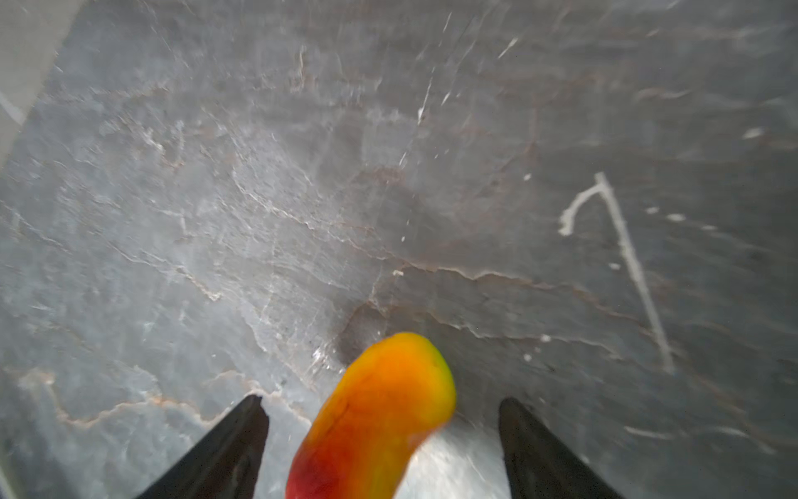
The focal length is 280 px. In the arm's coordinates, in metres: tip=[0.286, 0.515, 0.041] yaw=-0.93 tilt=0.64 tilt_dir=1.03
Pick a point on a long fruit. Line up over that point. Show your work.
Long fruit: at (372, 433)
Where the gripper would land: (392, 409)
Gap right in the picture ≈ -0.002 m
Gap up in the picture ≈ -0.001 m
Picture right, in the arm's axes = (cos(yaw), sin(yaw)) = (cos(-0.93), sin(-0.93)) = (0.598, -0.802)
Picture up, in the arm's axes = (-sin(yaw), cos(yaw)) = (0.802, 0.598)
Move = gap right × picture right + gap up × picture up = -0.002 × (0.598, -0.802) + (-0.001) × (0.802, 0.598) = (-0.002, 0.001) m
Goal = tip + move = (0.286, 0.515) + (-0.002, 0.001) = (0.284, 0.516) m
Distance to move = √((-0.002)² + 0.001²) = 0.002 m
Lined up before the move (within 0.02 m)? 0.002 < 0.02, so yes
